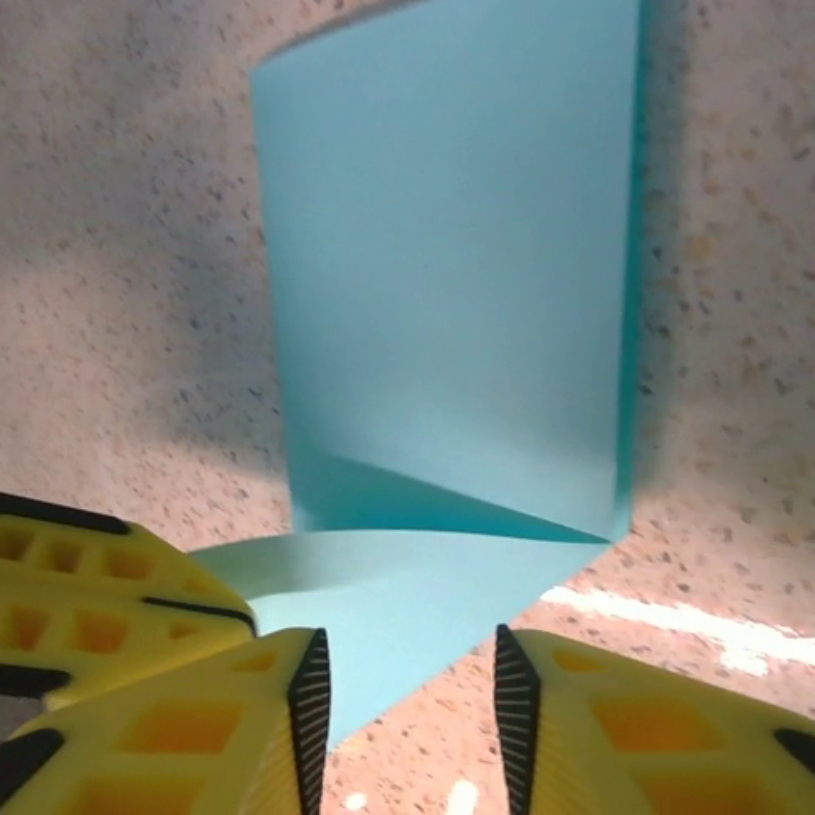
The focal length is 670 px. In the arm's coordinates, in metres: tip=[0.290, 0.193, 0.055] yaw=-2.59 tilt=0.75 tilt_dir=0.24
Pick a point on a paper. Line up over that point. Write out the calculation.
Paper: at (447, 140)
Where the gripper would land: (577, 547)
Error right in the image ~ -0.031 m
Error up in the image ~ 0.076 m
Image right, in the arm's axes = (cos(yaw), sin(yaw)) = (cos(-2.59), sin(-2.59)) = (-0.852, -0.524)
Image up, in the arm's axes = (-sin(yaw), cos(yaw)) = (0.524, -0.852)
Move = error right * image right + error up * image up = -0.031 * (-0.852, -0.524) + 0.076 * (0.524, -0.852) = (0.066, -0.049) m
New position = tip + move = (0.290, 0.193) + (0.066, -0.049) = (0.356, 0.144) m
Distance to move = sqrt(0.066**2 + (-0.049)**2) = 0.082 m
Lined up already (within 0.02 m)? 0.082 >= 0.02, so no
